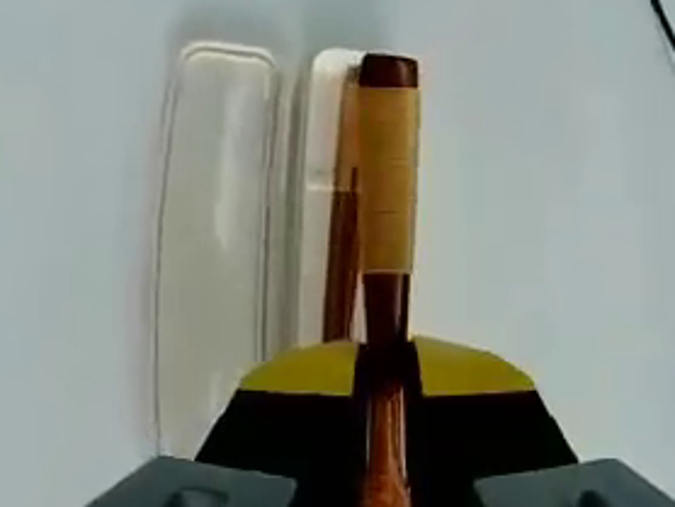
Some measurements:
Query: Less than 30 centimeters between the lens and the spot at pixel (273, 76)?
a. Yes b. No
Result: a
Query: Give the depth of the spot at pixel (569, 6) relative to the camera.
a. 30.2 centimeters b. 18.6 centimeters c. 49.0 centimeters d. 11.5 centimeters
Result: a
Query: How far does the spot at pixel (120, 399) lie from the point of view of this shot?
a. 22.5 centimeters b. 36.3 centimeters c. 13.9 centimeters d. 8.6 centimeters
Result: a
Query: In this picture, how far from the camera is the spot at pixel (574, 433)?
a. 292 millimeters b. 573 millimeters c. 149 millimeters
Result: a
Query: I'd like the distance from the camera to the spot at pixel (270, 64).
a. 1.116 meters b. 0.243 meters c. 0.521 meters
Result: b
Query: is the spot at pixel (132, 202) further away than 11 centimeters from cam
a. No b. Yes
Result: b
